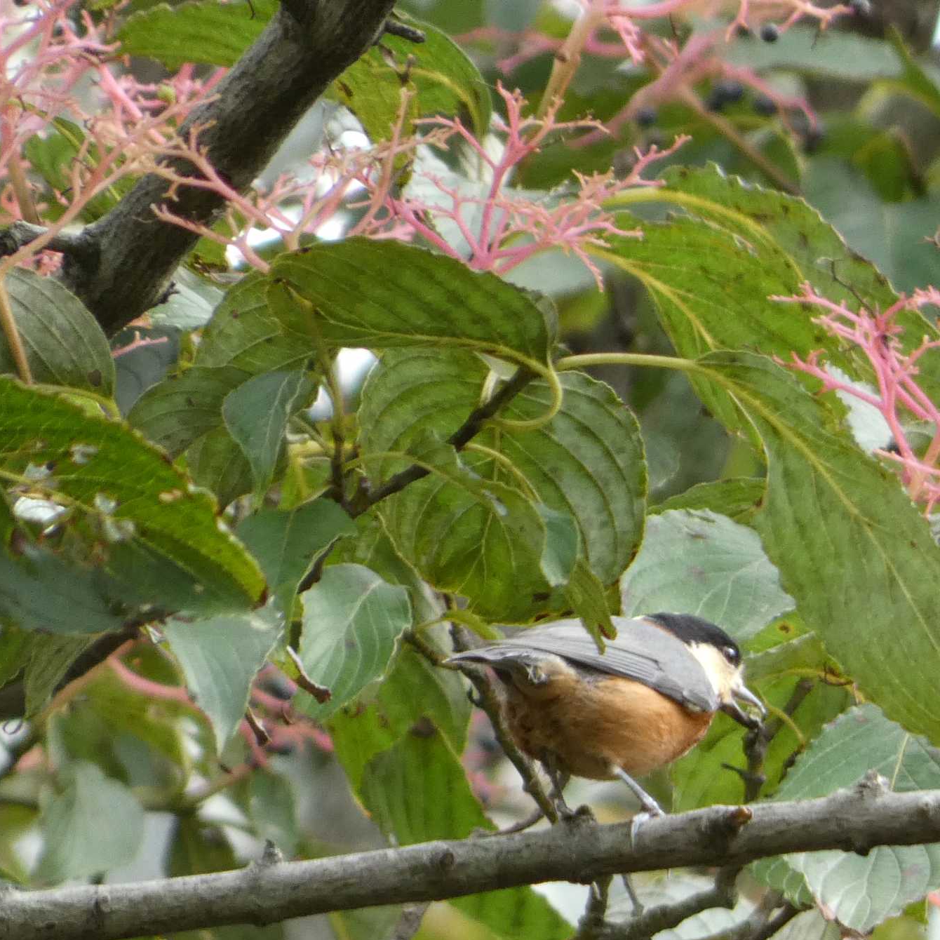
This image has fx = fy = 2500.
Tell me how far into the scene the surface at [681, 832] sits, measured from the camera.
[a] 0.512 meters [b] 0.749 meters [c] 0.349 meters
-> [b] 0.749 meters
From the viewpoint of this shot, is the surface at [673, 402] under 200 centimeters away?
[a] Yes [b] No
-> [a] Yes
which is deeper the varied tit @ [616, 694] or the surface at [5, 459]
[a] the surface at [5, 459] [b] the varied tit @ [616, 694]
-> [b] the varied tit @ [616, 694]
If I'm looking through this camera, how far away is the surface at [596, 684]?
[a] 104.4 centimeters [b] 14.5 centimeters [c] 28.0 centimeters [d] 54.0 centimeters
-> [a] 104.4 centimeters
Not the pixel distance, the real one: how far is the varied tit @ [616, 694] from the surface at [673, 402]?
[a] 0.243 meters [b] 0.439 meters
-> [a] 0.243 meters
